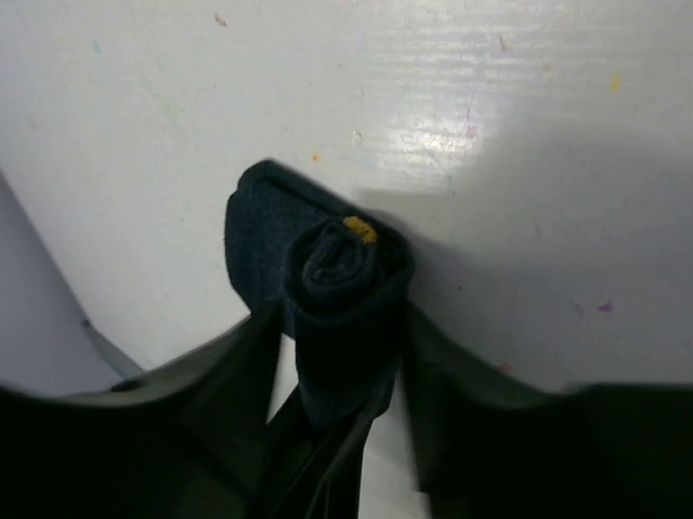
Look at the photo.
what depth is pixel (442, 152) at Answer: Looks like 0.11 metres.
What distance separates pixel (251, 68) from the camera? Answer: Roughly 0.14 metres.
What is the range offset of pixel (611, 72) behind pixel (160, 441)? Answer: Depth difference is 0.02 metres.
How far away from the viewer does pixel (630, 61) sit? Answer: 0.08 metres or so.
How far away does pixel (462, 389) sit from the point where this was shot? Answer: Around 0.07 metres.
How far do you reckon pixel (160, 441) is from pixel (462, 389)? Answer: Estimated: 0.05 metres.
